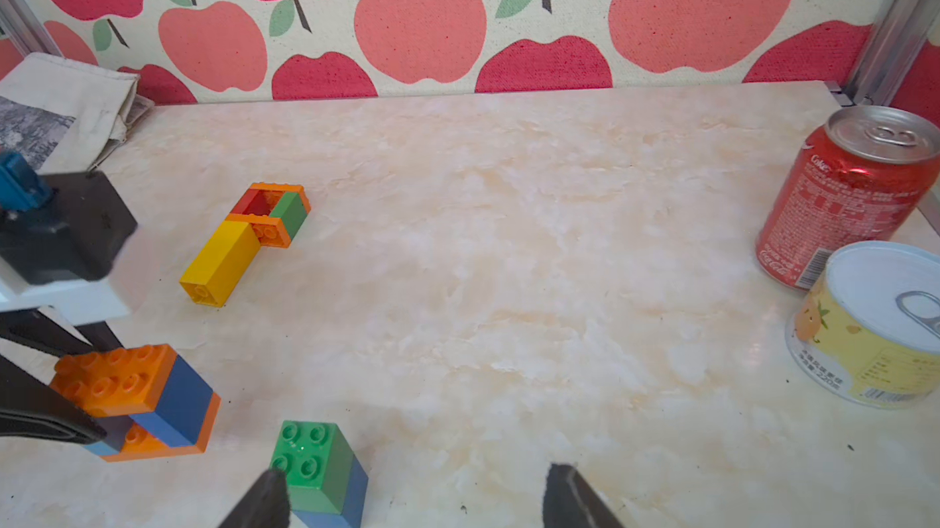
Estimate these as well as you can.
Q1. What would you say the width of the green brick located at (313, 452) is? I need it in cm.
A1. It measures about 4.7 cm.

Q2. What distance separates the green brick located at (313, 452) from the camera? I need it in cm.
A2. I'd say 23.8 cm.

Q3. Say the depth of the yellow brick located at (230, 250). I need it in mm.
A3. The yellow brick located at (230, 250) sits about 424 mm away.

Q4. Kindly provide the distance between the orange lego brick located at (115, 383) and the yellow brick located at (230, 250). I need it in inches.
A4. Around 8.3 in, point to point.

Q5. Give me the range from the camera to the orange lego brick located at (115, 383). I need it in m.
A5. That's 0.223 m.

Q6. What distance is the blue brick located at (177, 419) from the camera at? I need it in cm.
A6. The blue brick located at (177, 419) sits about 23.7 cm away.

